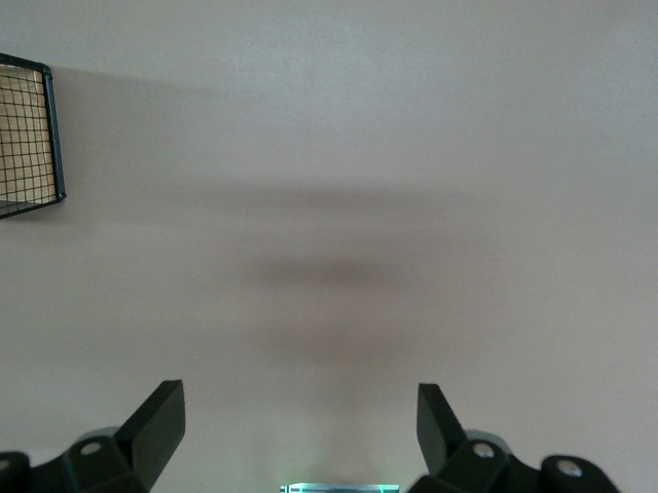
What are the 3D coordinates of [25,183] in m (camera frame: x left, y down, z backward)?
(0.343, -0.073, -0.441)

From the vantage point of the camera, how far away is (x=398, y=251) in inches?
20.94

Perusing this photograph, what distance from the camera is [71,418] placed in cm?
59.3

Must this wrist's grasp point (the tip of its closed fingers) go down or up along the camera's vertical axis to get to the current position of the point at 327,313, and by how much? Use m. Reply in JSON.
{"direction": "down", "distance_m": 0.032}

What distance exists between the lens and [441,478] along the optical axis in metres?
0.092

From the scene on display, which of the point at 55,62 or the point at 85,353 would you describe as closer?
the point at 55,62

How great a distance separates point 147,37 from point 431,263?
44.1 cm

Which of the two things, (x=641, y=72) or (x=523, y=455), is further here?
(x=523, y=455)

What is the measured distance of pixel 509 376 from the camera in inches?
23.47

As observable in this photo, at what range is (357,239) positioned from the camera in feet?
1.724

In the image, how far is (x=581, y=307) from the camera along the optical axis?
22.28 inches

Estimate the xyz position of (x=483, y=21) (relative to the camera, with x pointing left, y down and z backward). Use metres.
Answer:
(-0.175, -0.262, -0.454)

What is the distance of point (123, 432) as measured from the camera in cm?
11.5

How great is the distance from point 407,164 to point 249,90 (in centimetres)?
21.1

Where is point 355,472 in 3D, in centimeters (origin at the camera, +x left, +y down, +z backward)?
(-3.8, 36.6, -64.2)

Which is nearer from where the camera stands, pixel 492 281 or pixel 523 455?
pixel 492 281

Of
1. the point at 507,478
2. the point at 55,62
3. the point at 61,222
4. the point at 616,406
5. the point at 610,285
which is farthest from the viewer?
the point at 616,406

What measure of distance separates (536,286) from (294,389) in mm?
378

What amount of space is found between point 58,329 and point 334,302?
0.387 meters

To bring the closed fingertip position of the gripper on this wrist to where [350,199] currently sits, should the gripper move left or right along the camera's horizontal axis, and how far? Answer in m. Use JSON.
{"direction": "right", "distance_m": 0.034}

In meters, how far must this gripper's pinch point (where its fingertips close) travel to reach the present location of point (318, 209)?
0.365

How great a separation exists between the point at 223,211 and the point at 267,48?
20.0cm

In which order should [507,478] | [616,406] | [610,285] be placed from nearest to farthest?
[507,478]
[610,285]
[616,406]

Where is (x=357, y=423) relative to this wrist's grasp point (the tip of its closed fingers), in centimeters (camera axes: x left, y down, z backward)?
(-5.0, 21.2, -44.9)

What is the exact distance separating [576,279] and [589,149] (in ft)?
0.586

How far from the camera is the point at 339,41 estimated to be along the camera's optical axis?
45.5 centimetres

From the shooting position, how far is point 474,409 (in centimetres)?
61.2
